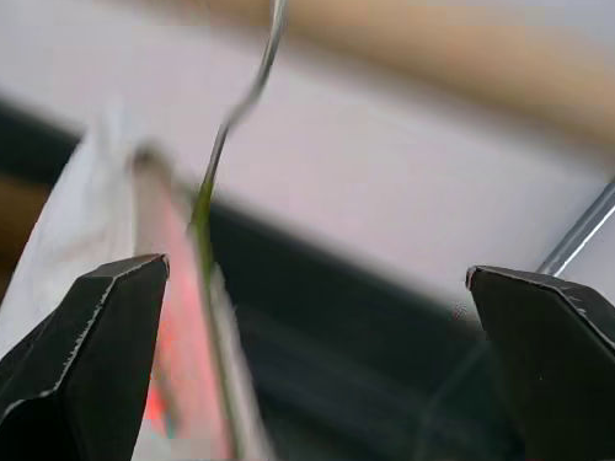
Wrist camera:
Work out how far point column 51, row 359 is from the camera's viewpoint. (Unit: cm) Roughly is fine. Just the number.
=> 6
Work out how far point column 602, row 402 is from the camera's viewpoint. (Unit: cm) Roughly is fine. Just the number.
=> 7
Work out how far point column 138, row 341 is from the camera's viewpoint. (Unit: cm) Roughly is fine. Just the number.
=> 8
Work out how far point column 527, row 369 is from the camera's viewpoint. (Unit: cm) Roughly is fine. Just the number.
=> 8
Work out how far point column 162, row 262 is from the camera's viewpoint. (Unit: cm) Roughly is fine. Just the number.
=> 11
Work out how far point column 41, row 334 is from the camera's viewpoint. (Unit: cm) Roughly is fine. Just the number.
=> 6
